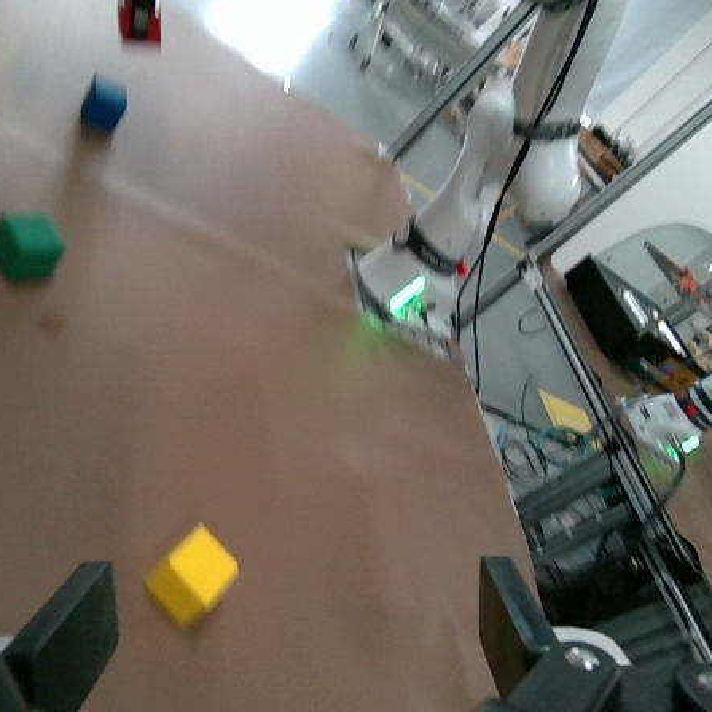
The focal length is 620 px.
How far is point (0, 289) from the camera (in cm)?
63.1
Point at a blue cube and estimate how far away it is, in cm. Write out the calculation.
Position in the image: (105, 99)
Endpoints: (94, 127), (114, 83)
Apparent span = sqrt((114 - 94)**2 + (127 - 83)**2) = 48 px
Actual span ~ 7.0 cm
Distance from the camera = focal length * actual span / apparent span = 620 * 7.0 / 48 = 90.4 cm
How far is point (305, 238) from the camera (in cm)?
112.5
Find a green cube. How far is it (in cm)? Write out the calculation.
Position in the image: (27, 246)
Endpoints: (27, 212), (27, 281)
Apparent span = 281 - 212 = 69 px
Actual span ~ 7.2 cm
Distance from the camera = focal length * actual span / apparent span = 620 * 7.2 / 69 = 64.7 cm
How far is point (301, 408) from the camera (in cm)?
82.0
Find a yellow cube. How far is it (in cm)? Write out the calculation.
Position in the image: (191, 580)
Endpoints: (170, 554), (218, 601)
Apparent span = sqrt((218 - 170)**2 + (601 - 554)**2) = 67 px
Actual span ~ 5.7 cm
Distance from the camera = focal length * actual span / apparent span = 620 * 5.7 / 67 = 52.7 cm
